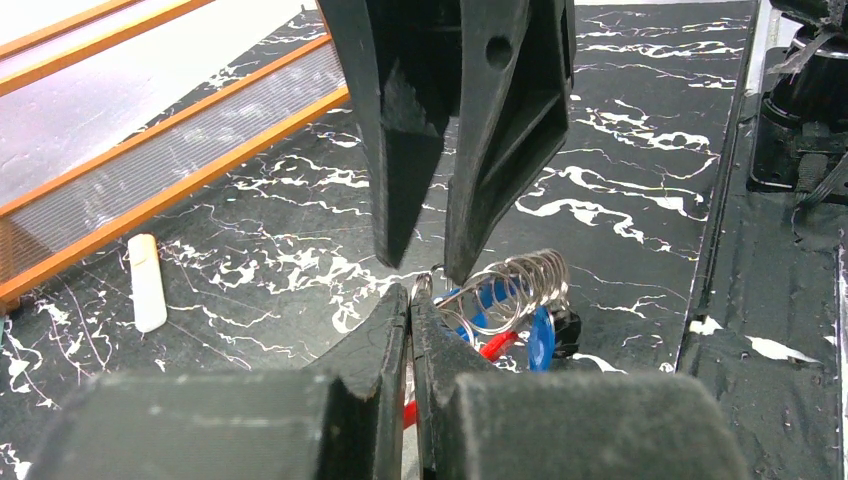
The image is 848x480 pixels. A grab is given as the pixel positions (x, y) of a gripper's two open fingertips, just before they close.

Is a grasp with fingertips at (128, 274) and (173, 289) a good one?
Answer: No

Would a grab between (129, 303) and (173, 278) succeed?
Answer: Yes

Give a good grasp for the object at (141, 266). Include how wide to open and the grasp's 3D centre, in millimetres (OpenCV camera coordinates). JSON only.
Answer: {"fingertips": [[128, 289], [171, 269]], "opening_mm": 40, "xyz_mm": [-237, 31, 382]}

